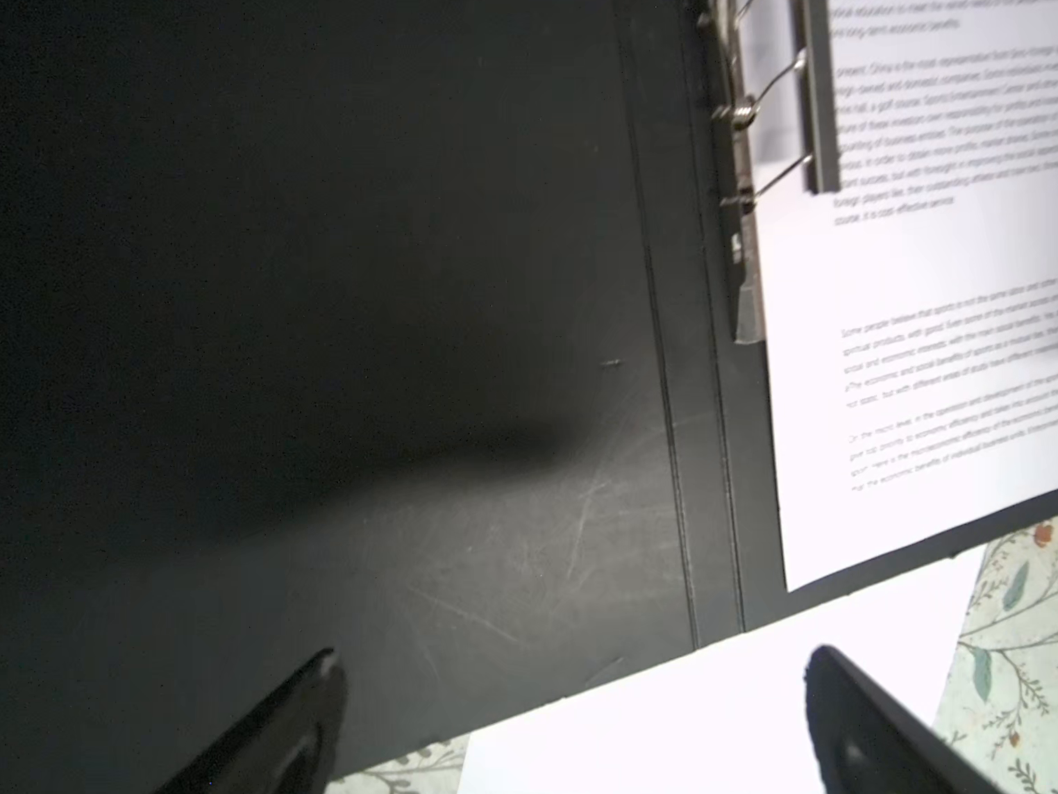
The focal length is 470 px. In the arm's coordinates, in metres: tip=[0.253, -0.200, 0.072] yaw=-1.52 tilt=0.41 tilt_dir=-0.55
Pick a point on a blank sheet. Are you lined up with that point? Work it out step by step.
Blank sheet: at (700, 710)
Where the gripper would land: (524, 545)
Gap right in the picture ~ 0.068 m
Gap up in the picture ~ -0.073 m
Picture right, in the arm's axes = (cos(yaw), sin(yaw)) = (cos(-1.52), sin(-1.52)) = (0.051, -0.999)
Picture up, in the arm's axes = (-sin(yaw), cos(yaw)) = (0.999, 0.051)
Move = gap right * picture right + gap up * picture up = 0.068 * (0.051, -0.999) + (-0.073) * (0.999, 0.051) = (-0.069, -0.072) m
New position = tip + move = (0.253, -0.200) + (-0.069, -0.072) = (0.184, -0.272) m
Distance to move = sqrt((-0.069)**2 + (-0.072)**2) = 0.100 m
Lined up (within 0.02 m)? 0.100 >= 0.02, so no
